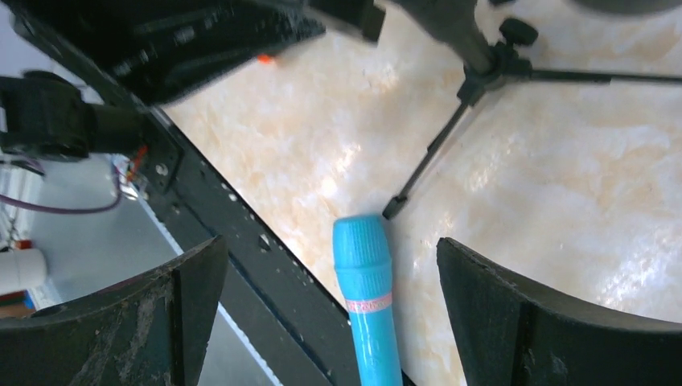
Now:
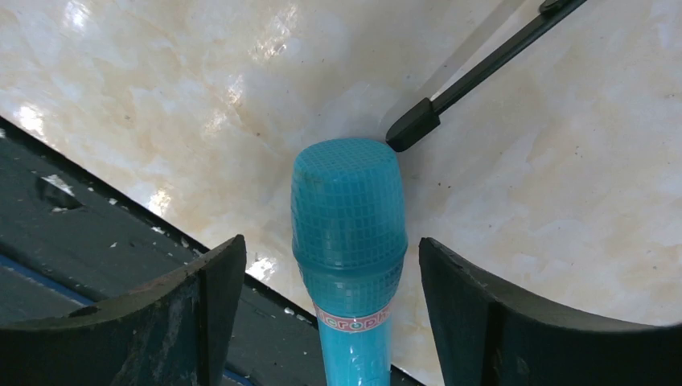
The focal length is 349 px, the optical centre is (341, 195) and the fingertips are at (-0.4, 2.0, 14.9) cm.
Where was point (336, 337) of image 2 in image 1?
[359, 318]
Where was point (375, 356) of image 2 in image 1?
[384, 339]
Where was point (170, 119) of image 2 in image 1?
[304, 209]
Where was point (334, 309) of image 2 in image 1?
[351, 295]
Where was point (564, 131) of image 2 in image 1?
[486, 206]
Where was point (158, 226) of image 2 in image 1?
[295, 261]
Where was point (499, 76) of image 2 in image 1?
[437, 180]
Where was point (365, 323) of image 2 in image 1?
[370, 306]
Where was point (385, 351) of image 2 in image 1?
[391, 336]
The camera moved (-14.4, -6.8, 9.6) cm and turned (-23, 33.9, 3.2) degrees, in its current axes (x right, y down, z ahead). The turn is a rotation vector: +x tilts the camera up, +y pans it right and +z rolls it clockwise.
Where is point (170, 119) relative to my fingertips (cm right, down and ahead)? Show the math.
Match in image 1: (304, 209)
Lens distortion: small
Without the rotation = (304, 209) rotated by (23, -33.9, -3.2) degrees = (27, 50)
Shift in x = 27 − 170 = -143 px
Pixels from centre = 27 − 341 = -314 px
Depth = (focal length × move right − pixels from centre × move ahead) ÷ shift = (349 × (-14.4) − (-314) × 9.6) ÷ (-143) = (-5025.6 − (-3014.4)) ÷ (-143) = -2011.2 ÷ (-143) = 14.1 cm
Right of the camera = (x − centre x) × depth ÷ focal length = (170 − 341) × 14.1 ÷ 349 = -6.9 cm
Down from the camera = (y − centre y) × depth ÷ focal length = (119 − 195) × 14.1 ÷ 349 = -3.1 cm
Offset = (right, down, depth) − fingertips = (-6.9, -3.1, 14.1) − (-0.4, 2.0, 14.9) = (-6.5, -5.1, -0.8) cm
Would the fingertips close on that exact spot? no
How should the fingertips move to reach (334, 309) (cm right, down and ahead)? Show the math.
Match in image 1: (351, 295)
Lens distortion: small
Without the rotation = (351, 295) rotated by (23, -33.9, -3.2) degrees = (124, 158)
Shift in x = 124 − 334 = -210 px
Pixels from centre = 124 − 341 = -217 px
Depth = (focal length × move right − pixels from centre × move ahead) ÷ shift = (349 × (-14.4) − (-217) × 9.6) ÷ (-210) = (-5025.6 − (-2083.2)) ÷ (-210) = -2942.4 ÷ (-210) = 14.0 cm
Right of the camera = (x − centre x) × depth ÷ focal length = (334 − 341) × 14.0 ÷ 349 = -0.3 cm
Down from the camera = (y − centre y) × depth ÷ focal length = (309 − 195) × 14.0 ÷ 349 = 4.6 cm
Offset = (right, down, depth) − fingertips = (-0.3, 4.6, 14.0) − (-0.4, 2.0, 14.9) = (0.1, 2.6, -0.9) cm
Would the fingertips close on that exact spot? maybe
